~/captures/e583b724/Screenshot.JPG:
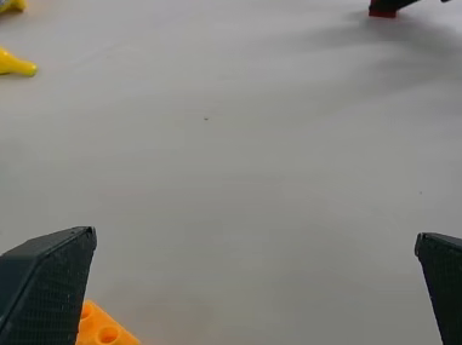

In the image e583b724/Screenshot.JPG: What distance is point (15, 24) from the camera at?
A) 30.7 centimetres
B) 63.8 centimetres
B) 63.8 centimetres
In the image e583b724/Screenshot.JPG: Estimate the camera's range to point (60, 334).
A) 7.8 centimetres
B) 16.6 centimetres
A) 7.8 centimetres
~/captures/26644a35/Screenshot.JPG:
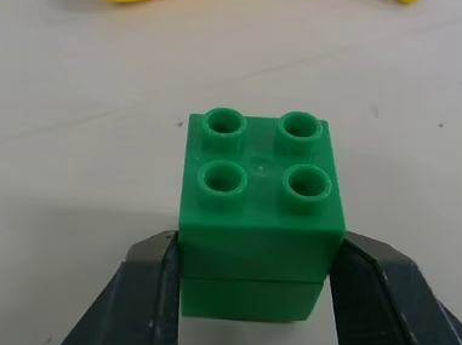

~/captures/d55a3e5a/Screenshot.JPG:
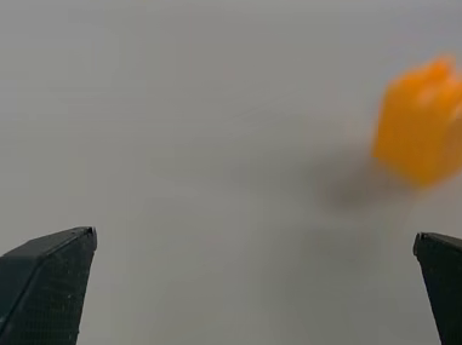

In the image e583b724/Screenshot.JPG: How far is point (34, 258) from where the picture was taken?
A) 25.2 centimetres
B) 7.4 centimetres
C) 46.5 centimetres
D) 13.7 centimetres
B) 7.4 centimetres
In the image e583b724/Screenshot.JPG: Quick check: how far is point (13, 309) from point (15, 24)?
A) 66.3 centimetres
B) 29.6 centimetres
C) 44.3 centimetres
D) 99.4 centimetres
A) 66.3 centimetres
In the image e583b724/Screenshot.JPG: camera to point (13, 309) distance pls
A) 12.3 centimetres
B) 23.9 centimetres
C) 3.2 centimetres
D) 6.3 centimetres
D) 6.3 centimetres
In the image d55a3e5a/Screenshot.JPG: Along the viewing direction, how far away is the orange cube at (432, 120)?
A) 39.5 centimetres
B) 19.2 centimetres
B) 19.2 centimetres
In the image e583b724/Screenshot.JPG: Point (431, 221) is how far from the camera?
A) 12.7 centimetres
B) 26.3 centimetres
B) 26.3 centimetres
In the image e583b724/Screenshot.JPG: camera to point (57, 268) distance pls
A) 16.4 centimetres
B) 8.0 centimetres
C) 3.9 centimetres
B) 8.0 centimetres
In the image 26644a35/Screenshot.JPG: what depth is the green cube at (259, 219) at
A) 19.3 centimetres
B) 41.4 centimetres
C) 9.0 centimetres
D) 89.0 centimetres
C) 9.0 centimetres
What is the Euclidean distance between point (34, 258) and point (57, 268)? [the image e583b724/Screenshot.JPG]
0.7 centimetres.
